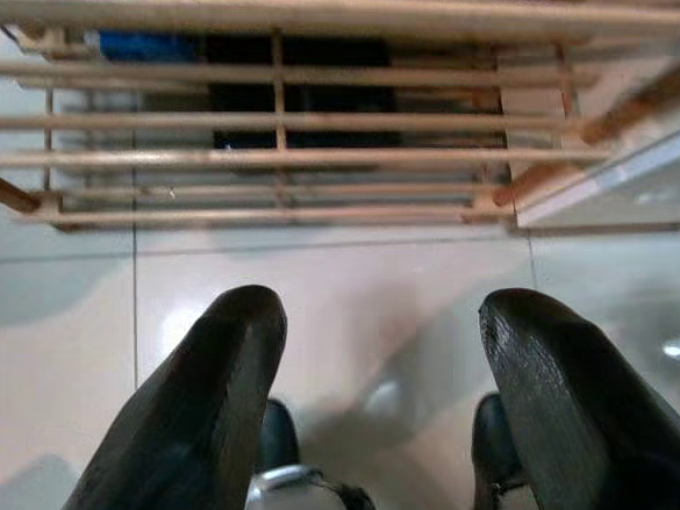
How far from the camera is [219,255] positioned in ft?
2.14

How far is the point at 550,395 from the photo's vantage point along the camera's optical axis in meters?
0.07

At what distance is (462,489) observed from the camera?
650 mm

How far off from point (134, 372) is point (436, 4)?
1.940ft

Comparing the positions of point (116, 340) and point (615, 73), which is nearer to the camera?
point (615, 73)

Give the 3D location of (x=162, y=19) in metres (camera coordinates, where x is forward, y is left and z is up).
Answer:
(0.183, 0.068, 0.091)

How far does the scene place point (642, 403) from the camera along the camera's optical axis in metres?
0.06

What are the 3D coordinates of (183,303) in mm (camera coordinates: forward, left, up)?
(640, 211, -66)

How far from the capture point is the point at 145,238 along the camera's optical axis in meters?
0.65

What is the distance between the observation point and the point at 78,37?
557mm

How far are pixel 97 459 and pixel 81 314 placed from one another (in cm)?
64.2

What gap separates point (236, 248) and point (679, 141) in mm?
506

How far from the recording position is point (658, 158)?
37.1cm

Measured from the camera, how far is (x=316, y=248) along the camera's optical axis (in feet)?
2.20

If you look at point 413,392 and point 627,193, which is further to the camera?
point 413,392

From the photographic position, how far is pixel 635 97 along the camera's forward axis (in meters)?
0.36

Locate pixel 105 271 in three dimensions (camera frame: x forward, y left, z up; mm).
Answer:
(634, 312, -22)

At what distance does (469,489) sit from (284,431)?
0.27 metres

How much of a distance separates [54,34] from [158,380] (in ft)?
2.08

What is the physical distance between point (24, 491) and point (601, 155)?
74.5 centimetres

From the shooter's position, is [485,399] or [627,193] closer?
[627,193]
